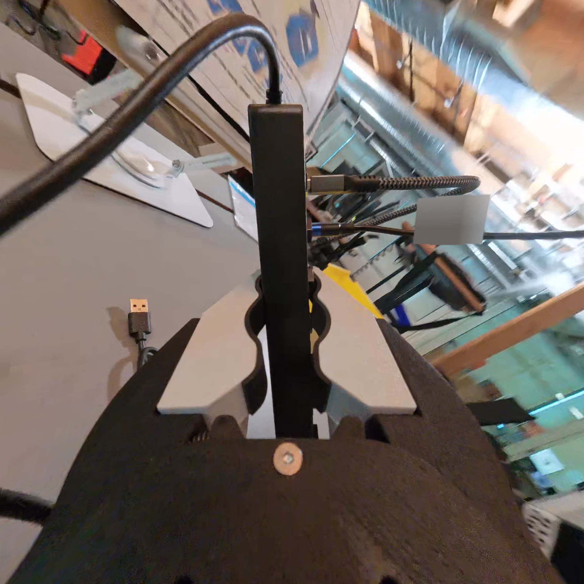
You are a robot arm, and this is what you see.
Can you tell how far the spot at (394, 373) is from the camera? roughly 7.3 cm
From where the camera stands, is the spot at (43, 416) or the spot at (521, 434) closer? the spot at (43, 416)
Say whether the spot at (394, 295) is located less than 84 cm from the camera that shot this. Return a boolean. false
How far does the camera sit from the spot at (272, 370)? roughly 11.3 cm
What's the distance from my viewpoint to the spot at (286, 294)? roughly 10.5 cm
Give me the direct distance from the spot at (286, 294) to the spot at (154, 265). roughly 21.3 cm
